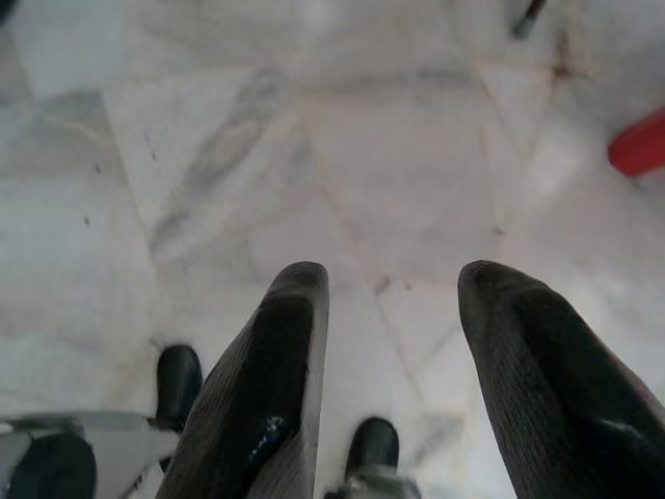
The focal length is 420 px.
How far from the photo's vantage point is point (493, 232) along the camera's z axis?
629 mm

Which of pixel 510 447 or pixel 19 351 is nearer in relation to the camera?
pixel 510 447

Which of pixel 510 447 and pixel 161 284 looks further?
pixel 161 284

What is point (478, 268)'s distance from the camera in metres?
0.10

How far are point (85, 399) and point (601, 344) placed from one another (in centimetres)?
75.2

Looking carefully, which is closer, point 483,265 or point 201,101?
point 483,265

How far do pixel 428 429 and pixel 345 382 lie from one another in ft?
0.44

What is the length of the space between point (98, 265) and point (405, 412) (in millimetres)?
531

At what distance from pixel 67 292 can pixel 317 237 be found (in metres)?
0.41

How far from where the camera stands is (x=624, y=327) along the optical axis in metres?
0.60

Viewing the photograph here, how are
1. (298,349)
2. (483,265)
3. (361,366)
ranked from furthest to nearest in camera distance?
(361,366) > (483,265) > (298,349)

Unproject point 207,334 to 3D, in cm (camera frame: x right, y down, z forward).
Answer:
(-19.0, 13.3, 64.2)

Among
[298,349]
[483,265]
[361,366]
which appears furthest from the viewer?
[361,366]

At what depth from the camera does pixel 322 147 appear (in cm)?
66.5

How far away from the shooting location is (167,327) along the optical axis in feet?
2.13

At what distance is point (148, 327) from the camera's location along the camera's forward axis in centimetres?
65.1

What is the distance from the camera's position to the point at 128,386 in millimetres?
643

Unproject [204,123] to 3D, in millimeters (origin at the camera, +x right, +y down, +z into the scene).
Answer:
(-211, -206, 693)

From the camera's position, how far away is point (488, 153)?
0.65m

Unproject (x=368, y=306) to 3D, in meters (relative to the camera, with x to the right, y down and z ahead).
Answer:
(0.055, 0.087, 0.622)

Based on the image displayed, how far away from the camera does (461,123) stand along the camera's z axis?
2.159ft

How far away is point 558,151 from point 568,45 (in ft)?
0.59

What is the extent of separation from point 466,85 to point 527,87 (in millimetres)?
96
